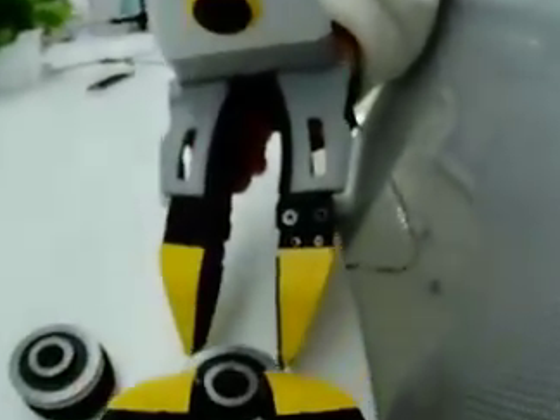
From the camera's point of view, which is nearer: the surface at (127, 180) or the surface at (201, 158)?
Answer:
the surface at (201, 158)
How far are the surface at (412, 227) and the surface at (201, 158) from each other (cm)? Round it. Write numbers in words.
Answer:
thirteen centimetres
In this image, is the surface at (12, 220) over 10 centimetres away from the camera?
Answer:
yes
